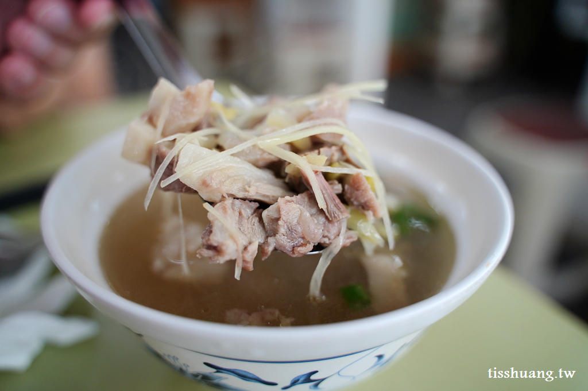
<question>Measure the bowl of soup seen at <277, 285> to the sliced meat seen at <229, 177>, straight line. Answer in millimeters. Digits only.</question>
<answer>39</answer>
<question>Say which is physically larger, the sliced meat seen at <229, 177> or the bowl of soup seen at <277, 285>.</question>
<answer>bowl of soup</answer>
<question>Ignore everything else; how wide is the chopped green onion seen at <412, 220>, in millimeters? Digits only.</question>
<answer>10</answer>
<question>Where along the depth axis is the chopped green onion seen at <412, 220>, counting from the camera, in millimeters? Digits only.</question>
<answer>195</answer>
